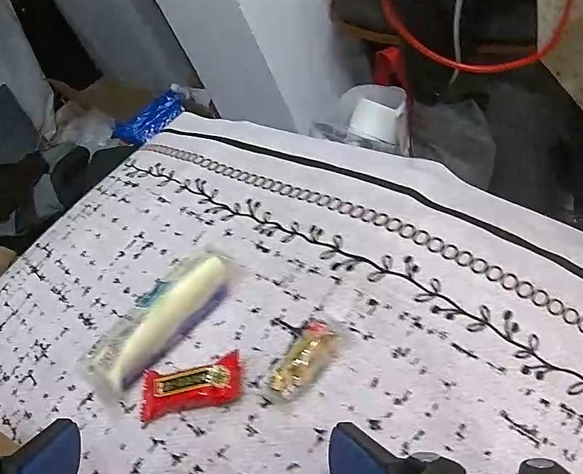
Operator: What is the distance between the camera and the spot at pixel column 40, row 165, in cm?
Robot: 143.8 cm, roughly.
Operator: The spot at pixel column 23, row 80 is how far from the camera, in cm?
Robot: The depth is 177.2 cm.
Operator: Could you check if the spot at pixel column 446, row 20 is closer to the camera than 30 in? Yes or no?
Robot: Yes
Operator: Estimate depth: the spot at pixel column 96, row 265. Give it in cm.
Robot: It's roughly 45.4 cm from the lens.
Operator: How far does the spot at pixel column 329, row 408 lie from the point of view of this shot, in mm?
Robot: Roughly 286 mm.
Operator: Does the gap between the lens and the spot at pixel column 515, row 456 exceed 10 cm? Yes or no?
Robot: Yes
